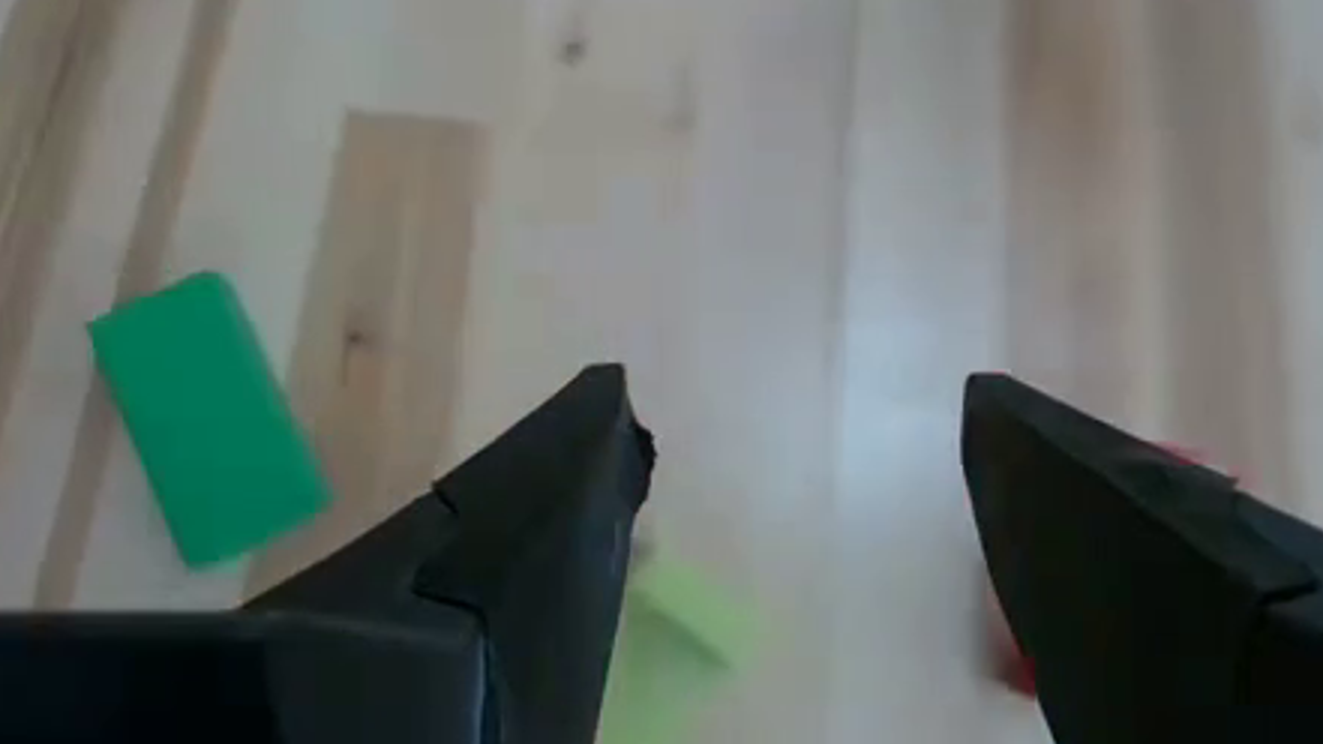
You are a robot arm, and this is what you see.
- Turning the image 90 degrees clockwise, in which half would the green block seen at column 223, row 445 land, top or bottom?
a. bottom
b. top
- b
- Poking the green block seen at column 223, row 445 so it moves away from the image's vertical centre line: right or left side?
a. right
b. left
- a
